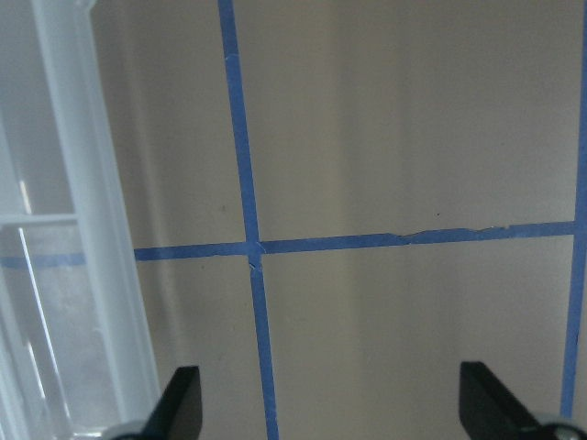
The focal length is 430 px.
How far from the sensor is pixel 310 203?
0.31 meters

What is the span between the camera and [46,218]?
32.3cm

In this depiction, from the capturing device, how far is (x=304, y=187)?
1.013 feet

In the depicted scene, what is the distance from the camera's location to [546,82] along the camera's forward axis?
284 mm

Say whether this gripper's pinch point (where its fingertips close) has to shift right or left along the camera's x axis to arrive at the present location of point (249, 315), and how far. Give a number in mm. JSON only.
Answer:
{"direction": "left", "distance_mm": 47}

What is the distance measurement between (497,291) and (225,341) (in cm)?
21.4

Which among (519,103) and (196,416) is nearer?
(196,416)

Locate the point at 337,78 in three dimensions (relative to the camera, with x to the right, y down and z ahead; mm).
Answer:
(28, -96, 290)

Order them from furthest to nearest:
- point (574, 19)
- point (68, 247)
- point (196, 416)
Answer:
point (68, 247) > point (574, 19) > point (196, 416)

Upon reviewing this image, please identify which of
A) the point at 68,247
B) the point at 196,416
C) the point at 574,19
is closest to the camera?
the point at 196,416

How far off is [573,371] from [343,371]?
18.2 centimetres

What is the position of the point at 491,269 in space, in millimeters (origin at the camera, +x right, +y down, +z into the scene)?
(146, 37, 318)

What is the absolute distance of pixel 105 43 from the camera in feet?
0.95

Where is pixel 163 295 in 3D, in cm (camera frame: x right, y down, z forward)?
(-10.3, 5.9, 33.4)

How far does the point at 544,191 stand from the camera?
0.30 meters

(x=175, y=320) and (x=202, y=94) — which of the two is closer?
(x=202, y=94)

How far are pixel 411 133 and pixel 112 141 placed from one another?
0.696 feet

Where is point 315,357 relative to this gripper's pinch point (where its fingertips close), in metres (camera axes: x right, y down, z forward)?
(0.005, 0.052, 0.182)

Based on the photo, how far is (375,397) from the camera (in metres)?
0.35

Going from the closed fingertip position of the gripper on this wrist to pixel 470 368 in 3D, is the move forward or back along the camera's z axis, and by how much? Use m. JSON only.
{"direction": "back", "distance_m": 0.024}

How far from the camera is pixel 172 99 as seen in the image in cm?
29.7

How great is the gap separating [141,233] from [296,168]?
0.13 meters

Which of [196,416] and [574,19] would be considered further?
[574,19]

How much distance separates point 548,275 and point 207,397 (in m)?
0.28

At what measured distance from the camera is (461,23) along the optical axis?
27.8 centimetres

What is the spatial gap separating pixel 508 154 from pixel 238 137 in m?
0.19

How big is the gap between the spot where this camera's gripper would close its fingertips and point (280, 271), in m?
0.17
